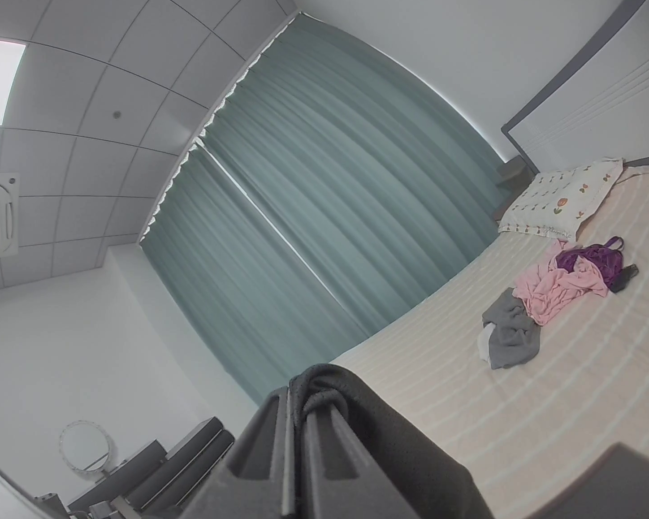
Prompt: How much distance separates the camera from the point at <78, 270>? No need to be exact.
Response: Approx. 1.9 metres

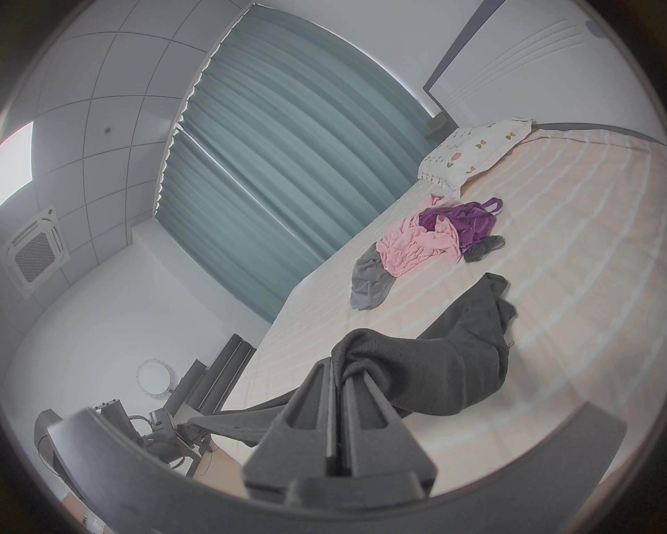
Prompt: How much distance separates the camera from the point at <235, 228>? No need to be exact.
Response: Approx. 2.0 metres

